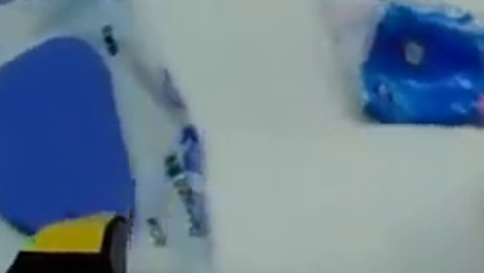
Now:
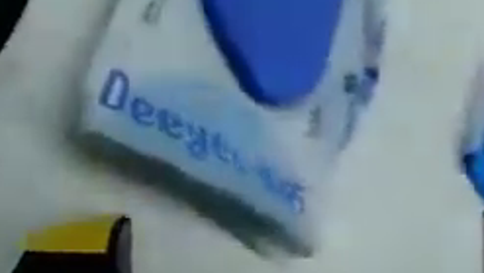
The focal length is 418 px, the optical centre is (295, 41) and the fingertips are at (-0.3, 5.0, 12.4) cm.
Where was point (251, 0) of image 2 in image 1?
[35, 179]
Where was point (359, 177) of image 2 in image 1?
[244, 230]
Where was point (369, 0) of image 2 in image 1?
[142, 71]
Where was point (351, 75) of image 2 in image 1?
[170, 157]
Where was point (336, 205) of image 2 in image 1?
out of view
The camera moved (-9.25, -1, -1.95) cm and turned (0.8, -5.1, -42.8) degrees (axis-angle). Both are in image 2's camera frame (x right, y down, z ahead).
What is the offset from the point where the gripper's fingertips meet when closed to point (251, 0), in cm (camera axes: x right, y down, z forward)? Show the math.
Same point in image 1: (35, 179)
Lens distortion: too large to triangulate
Estimated depth ≈ 17.2 cm
Right of the camera = (x - centre x) * depth / focal length = (251 - 295) * 17.2 / 418 = -1.8 cm
Down from the camera = (y - centre y) * depth / focal length = (0 - 41) * 17.2 / 418 = -1.7 cm
From the fingertips = (right, down, depth) - fingertips = (-1.8, -1.7, 17.2) - (-0.3, 5.0, 12.4) = (-1.5, -6.7, 4.8) cm
Is that point where the fingertips would close? no
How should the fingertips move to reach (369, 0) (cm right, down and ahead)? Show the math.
Same point in image 1: (142, 71)
Lens distortion: small
Corrected for the turn = (142, 71) rotated by (-0.8, 5.1, 42.8) degrees = (197, -20)
Disparity in x = 197 - 369 = -172 px
Pixels from centre = 197 - 295 = -98 px
Depth = (focal length * move right - pixels from centre * move ahead) / disparity = (418 * (-9.25) - (-98) * (-1.95)) / (-172) = (-3866.5 - 191.1) / (-172) = -4057.6 / (-172) = 23.6 cm
Right of the camera = (x - centre x) * depth / focal length = (369 - 295) * 23.6 / 418 = 4.2 cm
Down from the camera = (y - centre y) * depth / focal length = (0 - 41) * 23.6 / 418 = -2.3 cm
From the fingertips = (right, down, depth) - fingertips = (4.2, -2.3, 23.6) - (-0.3, 5.0, 12.4) = (4.5, -7.3, 11.2) cm
Is that point where the fingertips would close? no
